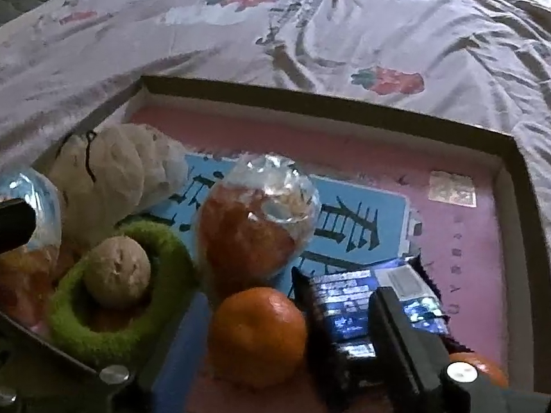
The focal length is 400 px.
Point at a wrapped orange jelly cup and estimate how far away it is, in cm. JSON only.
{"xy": [256, 222], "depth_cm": 15.9}
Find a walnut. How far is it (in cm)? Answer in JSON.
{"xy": [119, 286], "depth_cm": 15.8}
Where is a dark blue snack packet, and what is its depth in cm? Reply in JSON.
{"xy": [347, 324], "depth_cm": 14.1}
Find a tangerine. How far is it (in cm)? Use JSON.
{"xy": [256, 337], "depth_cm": 13.7}
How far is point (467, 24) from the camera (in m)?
0.474
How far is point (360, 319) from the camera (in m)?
0.144
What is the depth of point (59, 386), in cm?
14.4
